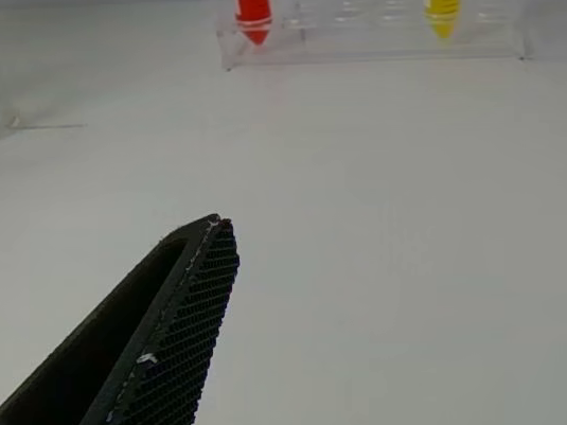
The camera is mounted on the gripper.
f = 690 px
What's the camera's distance to point <375, 87> in inches? Tell me briefly. -> Roughly 20.0 inches from the viewpoint.
How far does point <375, 87> sit from point <219, 241> in inches? Answer in a sentence. -> I get 15.9 inches.
distance from point <16, 47> to point <342, 137> in inches? Answer in a sentence. -> I get 14.2 inches.
Would you say point <526, 312> is behind point <49, 169>, depth-wise, from the camera's view? Return a boolean. -> false
